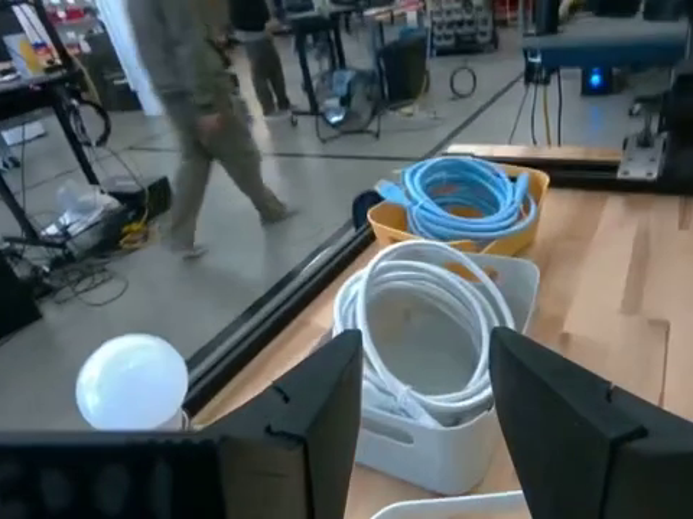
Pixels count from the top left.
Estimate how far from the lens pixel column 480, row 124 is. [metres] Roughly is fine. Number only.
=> 3.9
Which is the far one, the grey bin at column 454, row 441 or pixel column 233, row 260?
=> pixel column 233, row 260
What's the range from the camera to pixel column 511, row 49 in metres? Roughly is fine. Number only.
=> 5.3
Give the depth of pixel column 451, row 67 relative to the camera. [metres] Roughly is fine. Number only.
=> 5.1
